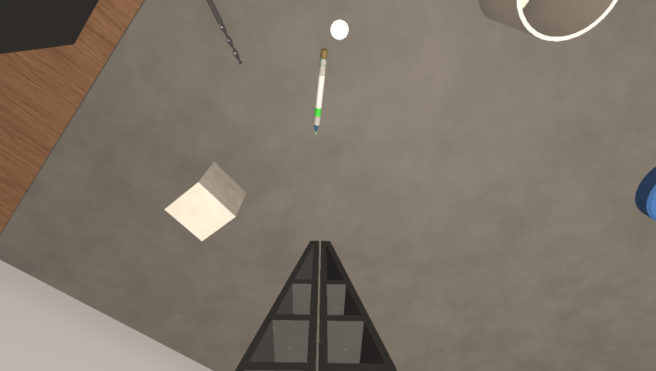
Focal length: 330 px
[request] Determine the axial distance between the fingertips and the drill bit @ <223, 28>. Tell me briefly.
[reply] Looks like 10.0 inches.
[request] Is the closest approach of the TCP's axis to the coin @ <339, 29> within 1 inch? (Y/N)
[reply] N
[request] Compute the x-y correction (end-effector frame, no approach) needed to point the gripper at the drill bit @ <223, 28>. Tell me briefly.
[reply] About 3.9 inches left and 3.3 inches up.
[request] remaining TCP advance to the cube @ <206, 202>? Tell me briefly.
[reply] Still 8.2 inches.
[request] How distant is the pen @ <320, 88> from the gripper fingertips? Answer in a sentence.
[reply] The fingertips are 10.0 inches from the pen @ <320, 88>.
[request] If we only count the gripper's forward direction, how far is the coin @ <339, 29> from the fingertips? Tell me briefly.
[reply] 10.0 inches more.
[request] What distance along the pointing axis separates the jaws from pixel <266, 294>? Tell me briefly.
[reply] Estimated 10.6 inches.
